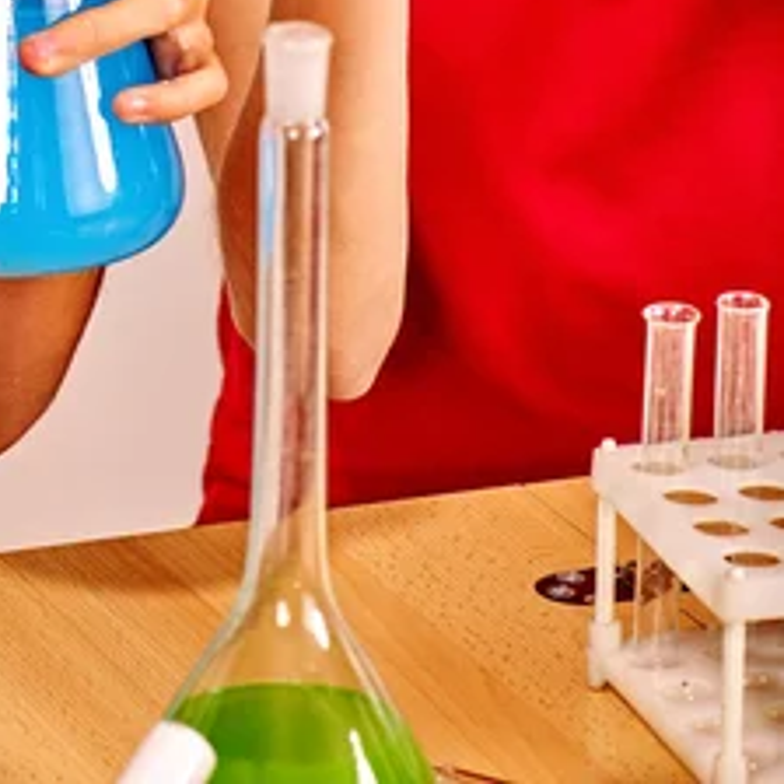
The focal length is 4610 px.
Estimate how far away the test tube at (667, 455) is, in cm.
133.1
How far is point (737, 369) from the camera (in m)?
1.345
